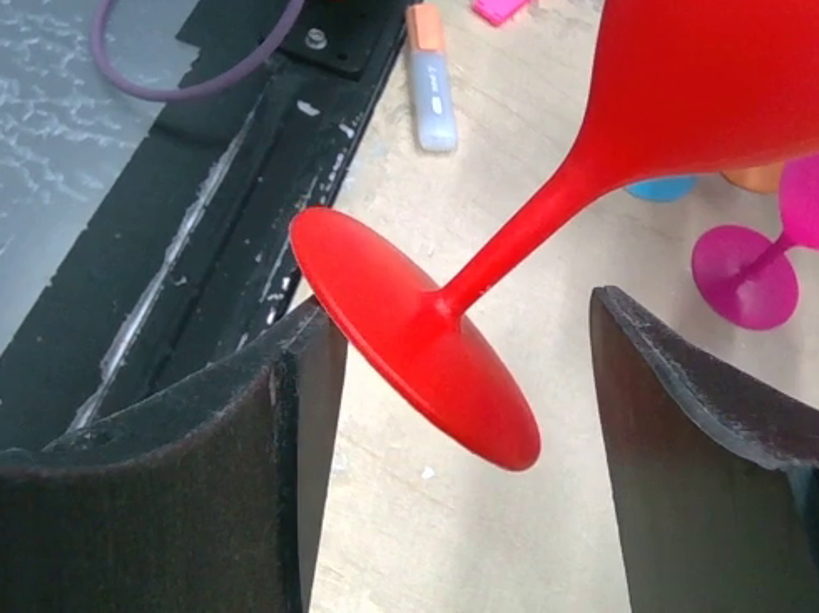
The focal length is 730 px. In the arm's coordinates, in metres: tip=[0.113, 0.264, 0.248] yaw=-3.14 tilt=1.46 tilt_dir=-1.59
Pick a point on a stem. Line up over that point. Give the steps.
Stem: at (569, 191)
Where the gripper would land: (461, 312)
Gap right in the image ≈ 0.018 m
Gap up in the image ≈ 0.020 m
Image right, in the arm's axes = (cos(yaw), sin(yaw)) = (cos(-3.14), sin(-3.14)) = (-1.000, -0.002)
Image up, in the arm's axes = (-sin(yaw), cos(yaw)) = (0.002, -1.000)
Move = gap right × image right + gap up × image up = 0.018 × (-1.000, -0.002) + 0.020 × (0.002, -1.000) = (-0.018, -0.020) m
New position = tip + move = (0.113, 0.264) + (-0.018, -0.020) = (0.095, 0.244) m
Distance to move = √((-0.018)² + (-0.020)²) = 0.027 m
Already lined up (within 0.02 m)? 0.027 ≥ 0.02, so no
